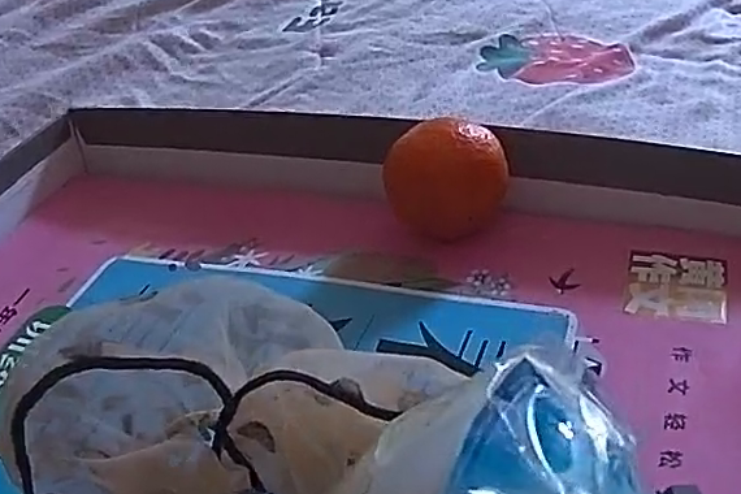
Q1. If you crop this photo a little at a time from the bottom edge, which of the pink book or the orange near (446, 173) gets cut off first?
A1. The pink book.

Q2. In this photo, which way should my eyes move to go from the pink book to the orange near (446, 173), left or right?
A2. Left.

Q3. If the image is rotated 180 degrees, which side of the orange near (446, 173) does the pink book end up on: right or left?
A3. Left.

Q4. Measuring in pixels up from the bottom edge of the photo, is the orange near (446, 173) at a lesser height than the pink book?
A4. No.

